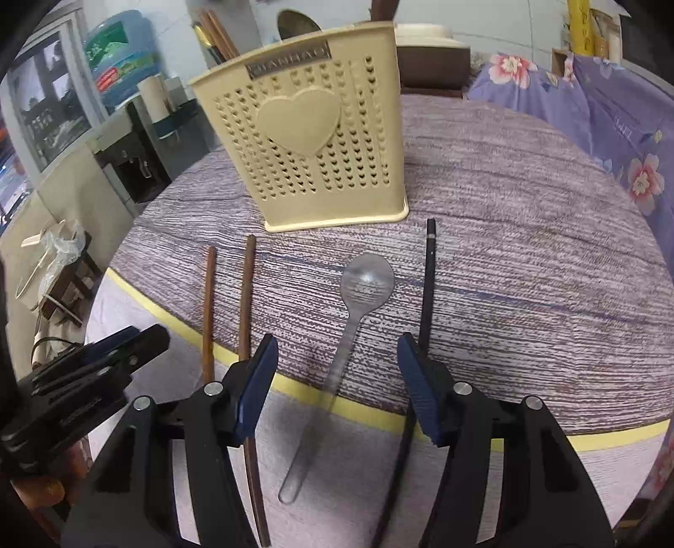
### Estimate, in the real 3D scene, the distance from pixel 256,278 to pixel 508,200. Tell me briefly.
About 24.0 centimetres, straight-line.

### camera to pixel 372,441 distance pls
Tell me briefly.
Somewhere near 11.4 centimetres.

### the depth at pixel 416,243? Tell me briefly.
Pixel 416,243 sits about 19.1 centimetres away.

### For this image, determine the depth of pixel 390,151. Tell me briefly.
Somewhere near 16.3 centimetres.

### Taking pixel 291,78 as the reference, how far behind it is pixel 256,278 in depth? Tell me briefly.
About 8.0 centimetres further away.

